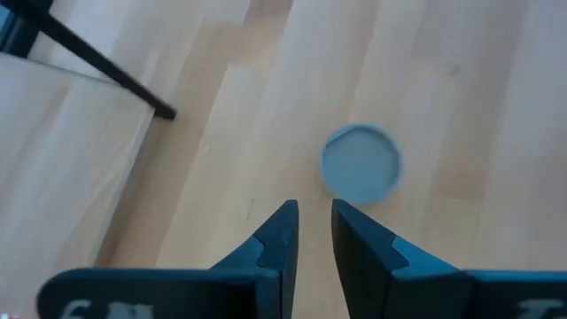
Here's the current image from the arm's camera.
viewer distance to pixel (407, 134): 28.6 cm
pixel (460, 115) depth (from camera): 28.4 cm
range pixel (431, 91) to pixel (460, 115): 3.7 cm
depth reading for pixel (546, 152): 27.1 cm
pixel (349, 91) distance from viewpoint: 30.0 cm
pixel (63, 89) camera range: 27.9 cm
estimated 3D distance, pixel (407, 134) to pixel (63, 89): 34.3 cm
